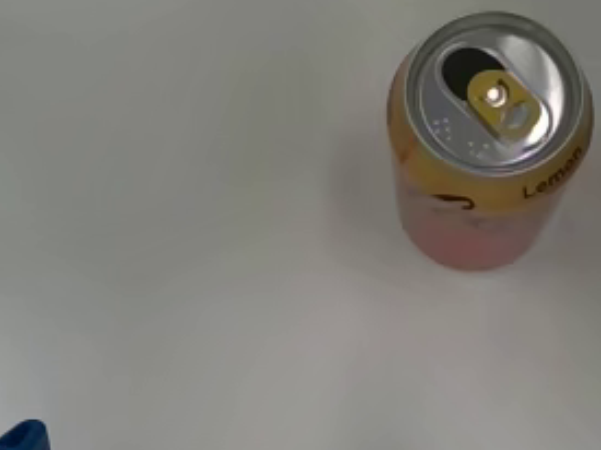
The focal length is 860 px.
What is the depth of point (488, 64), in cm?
26.6
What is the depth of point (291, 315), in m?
0.367
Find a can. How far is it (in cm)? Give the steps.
Pixel: (481, 138)
Endpoints: (391, 152), (590, 127)
Span in the image = √((590 − 391)² + (152 − 127)²) = 201 px
Physical span ≈ 6.2 cm
Distance from the camera = focal length × physical span ÷ span in the image = 860 × 6.2 ÷ 201 = 26.5 cm
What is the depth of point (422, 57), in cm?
26.8
